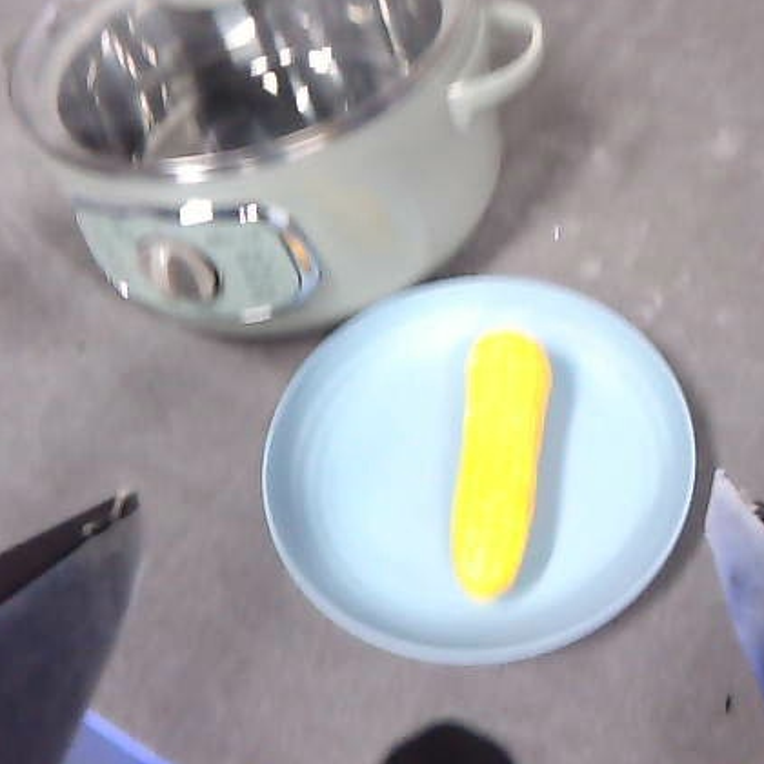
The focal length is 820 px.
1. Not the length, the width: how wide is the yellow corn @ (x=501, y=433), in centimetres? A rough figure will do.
My estimate is 3 cm.
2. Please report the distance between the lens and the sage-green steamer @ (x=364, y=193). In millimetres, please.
380 mm, roughly.
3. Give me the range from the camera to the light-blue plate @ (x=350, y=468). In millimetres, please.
I'd estimate 403 mm.
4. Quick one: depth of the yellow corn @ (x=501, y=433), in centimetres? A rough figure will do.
That's 37 cm.
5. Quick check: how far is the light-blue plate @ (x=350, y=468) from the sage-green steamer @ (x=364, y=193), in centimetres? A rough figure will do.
About 13 cm, straight-line.
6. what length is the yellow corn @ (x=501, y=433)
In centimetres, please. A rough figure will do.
It measures roughly 13 cm.
